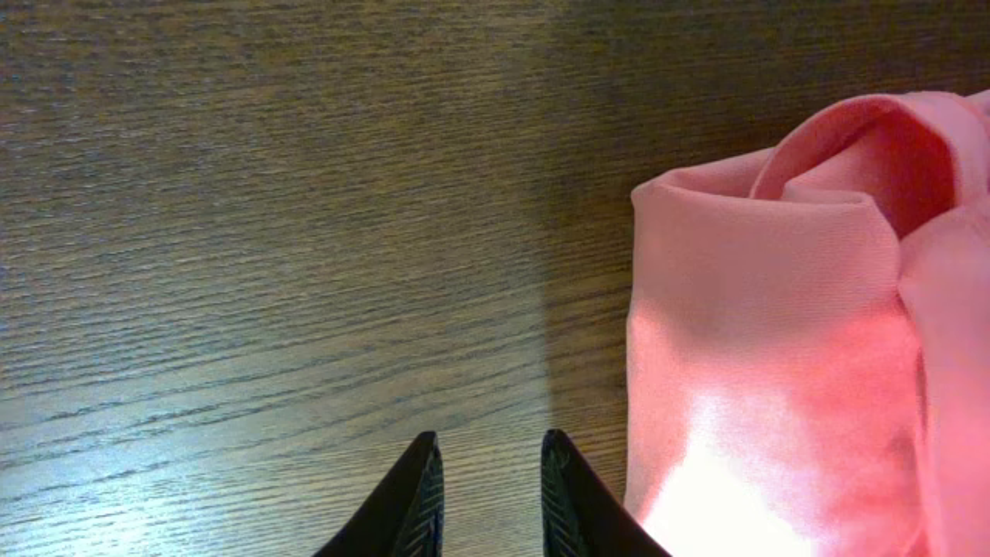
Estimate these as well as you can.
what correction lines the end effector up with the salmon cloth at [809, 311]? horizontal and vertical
6.4 cm right / 2.2 cm up
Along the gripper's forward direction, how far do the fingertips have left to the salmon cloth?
About 1.7 cm
